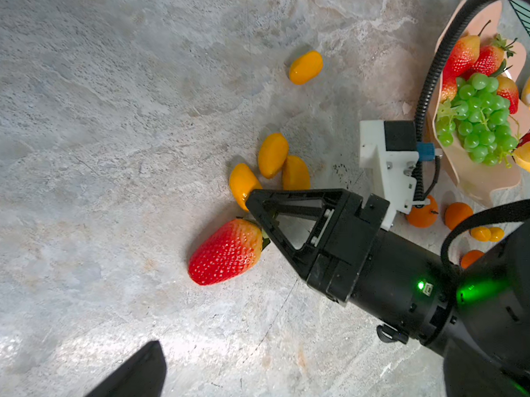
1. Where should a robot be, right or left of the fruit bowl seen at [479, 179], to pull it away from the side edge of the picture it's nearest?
left
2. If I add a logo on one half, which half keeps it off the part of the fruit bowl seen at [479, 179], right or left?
left
